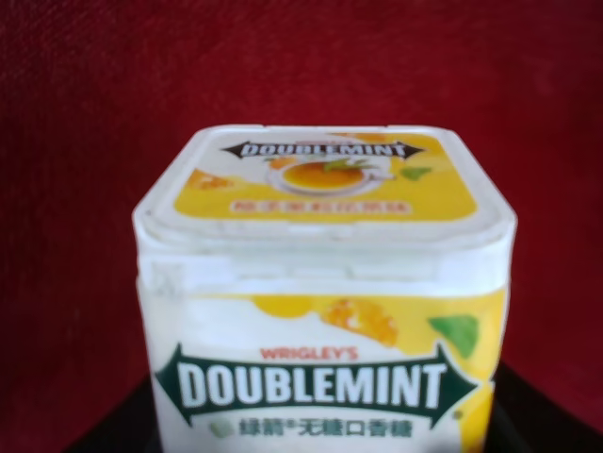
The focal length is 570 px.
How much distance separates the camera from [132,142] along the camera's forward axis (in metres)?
0.186

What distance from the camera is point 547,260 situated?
18.7 centimetres

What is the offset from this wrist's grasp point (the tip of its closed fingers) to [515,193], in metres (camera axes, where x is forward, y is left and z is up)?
(0.064, -0.063, 0.039)

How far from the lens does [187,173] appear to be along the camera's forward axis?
0.083m

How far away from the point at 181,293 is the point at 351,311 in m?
0.019

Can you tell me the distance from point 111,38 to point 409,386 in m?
0.155

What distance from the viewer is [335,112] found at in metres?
0.182

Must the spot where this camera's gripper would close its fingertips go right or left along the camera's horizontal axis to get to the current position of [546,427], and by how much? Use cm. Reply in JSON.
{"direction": "right", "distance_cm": 2.8}

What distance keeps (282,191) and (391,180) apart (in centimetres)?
1.6

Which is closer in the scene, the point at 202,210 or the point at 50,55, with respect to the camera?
the point at 202,210

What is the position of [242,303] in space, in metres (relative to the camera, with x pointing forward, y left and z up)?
(0.065, 0.007, -0.009)

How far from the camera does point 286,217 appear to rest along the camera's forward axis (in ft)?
0.226

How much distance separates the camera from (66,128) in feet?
0.612

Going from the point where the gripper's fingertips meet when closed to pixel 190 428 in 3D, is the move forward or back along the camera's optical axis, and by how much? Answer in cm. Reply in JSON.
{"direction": "back", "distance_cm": 4.8}

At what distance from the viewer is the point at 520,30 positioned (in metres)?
0.174

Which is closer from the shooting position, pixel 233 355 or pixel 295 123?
pixel 233 355

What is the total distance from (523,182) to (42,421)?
0.603ft

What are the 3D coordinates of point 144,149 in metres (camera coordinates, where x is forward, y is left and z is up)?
(0.187, 0.052, 0.025)

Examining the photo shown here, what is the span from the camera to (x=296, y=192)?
77mm

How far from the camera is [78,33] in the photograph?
0.181 metres

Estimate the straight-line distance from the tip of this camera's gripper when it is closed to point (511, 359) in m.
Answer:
0.100

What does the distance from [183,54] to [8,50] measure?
0.181 ft

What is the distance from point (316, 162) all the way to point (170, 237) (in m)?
0.031

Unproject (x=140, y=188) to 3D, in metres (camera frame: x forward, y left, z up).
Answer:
(0.189, 0.054, 0.013)

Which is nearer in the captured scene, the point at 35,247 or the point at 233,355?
the point at 233,355
